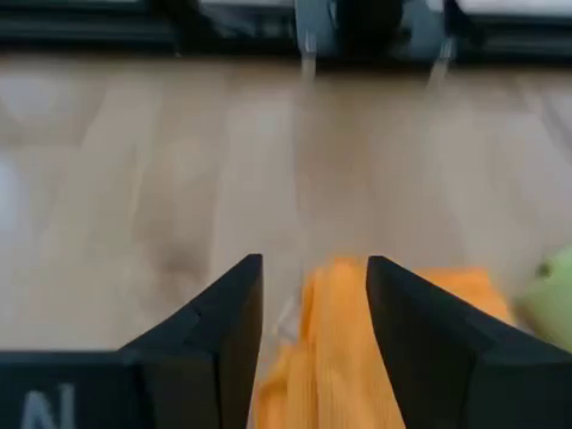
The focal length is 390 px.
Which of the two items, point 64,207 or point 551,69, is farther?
point 551,69

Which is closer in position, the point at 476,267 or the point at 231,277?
the point at 231,277

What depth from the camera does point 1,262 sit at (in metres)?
0.189

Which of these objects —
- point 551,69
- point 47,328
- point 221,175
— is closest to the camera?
point 47,328

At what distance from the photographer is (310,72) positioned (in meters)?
0.314

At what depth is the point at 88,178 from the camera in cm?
22.8

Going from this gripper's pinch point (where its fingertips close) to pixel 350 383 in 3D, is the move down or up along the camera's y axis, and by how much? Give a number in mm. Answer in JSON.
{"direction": "down", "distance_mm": 44}

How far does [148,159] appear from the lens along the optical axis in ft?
0.791

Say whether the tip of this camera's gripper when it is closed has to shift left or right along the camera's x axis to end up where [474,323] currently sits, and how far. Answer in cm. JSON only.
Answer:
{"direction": "right", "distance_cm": 2.6}

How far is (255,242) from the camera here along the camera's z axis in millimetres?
207

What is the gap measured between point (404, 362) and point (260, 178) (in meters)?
0.170

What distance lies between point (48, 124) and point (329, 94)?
0.200m

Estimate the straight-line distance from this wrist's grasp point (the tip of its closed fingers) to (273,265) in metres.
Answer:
0.092

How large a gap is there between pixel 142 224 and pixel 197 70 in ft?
0.504

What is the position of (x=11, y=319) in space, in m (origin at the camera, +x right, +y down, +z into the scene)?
(-0.125, 0.048, 0.171)

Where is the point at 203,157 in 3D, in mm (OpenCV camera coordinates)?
(-53, -36, 245)

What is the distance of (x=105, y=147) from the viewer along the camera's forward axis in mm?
245

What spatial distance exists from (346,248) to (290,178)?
59 mm

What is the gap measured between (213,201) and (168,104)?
10.0 centimetres

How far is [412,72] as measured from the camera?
324mm

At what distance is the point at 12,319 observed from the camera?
171mm

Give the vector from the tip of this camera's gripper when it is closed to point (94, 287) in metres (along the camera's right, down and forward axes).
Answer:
(-0.101, 0.016, 0.075)

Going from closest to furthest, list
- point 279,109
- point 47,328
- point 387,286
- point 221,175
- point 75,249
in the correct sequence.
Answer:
point 387,286 < point 47,328 < point 75,249 < point 221,175 < point 279,109

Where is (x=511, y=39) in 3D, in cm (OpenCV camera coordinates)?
(19.3, -14.9, 33.2)

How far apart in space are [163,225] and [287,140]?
102mm

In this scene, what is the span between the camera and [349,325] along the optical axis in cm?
15.7

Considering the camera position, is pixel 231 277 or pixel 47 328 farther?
pixel 47 328
